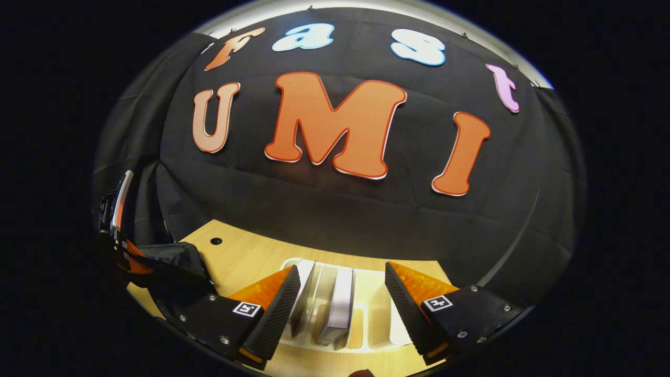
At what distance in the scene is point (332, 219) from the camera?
22.55 inches

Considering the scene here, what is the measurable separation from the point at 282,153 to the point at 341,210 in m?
0.280

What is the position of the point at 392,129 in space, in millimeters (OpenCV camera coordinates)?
(156, -199, 417)

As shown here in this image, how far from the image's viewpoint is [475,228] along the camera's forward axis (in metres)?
0.503

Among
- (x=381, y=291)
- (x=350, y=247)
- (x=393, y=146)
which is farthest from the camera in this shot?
(x=350, y=247)

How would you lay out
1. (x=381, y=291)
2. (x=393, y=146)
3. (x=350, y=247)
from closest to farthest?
1. (x=381, y=291)
2. (x=393, y=146)
3. (x=350, y=247)

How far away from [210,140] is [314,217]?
1.770ft

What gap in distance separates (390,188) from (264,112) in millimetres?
479

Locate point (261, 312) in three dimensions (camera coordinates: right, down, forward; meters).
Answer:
(-0.042, 0.076, 0.064)

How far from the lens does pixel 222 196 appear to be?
59.4 cm

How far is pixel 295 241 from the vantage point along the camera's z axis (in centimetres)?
64.6

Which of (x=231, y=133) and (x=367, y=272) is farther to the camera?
(x=231, y=133)

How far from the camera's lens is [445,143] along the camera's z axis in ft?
1.331

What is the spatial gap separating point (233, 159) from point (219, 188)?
0.169 meters

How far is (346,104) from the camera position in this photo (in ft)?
1.332

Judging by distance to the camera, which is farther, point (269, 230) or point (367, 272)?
point (269, 230)

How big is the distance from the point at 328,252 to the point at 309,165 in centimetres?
39.4

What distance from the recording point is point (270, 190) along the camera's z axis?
55.3 cm

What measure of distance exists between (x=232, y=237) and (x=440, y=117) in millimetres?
908

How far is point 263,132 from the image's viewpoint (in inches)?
18.52

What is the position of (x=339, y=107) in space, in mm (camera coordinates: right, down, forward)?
(9, -268, 411)

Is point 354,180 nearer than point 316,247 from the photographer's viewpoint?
Yes

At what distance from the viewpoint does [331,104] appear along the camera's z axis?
0.412 meters
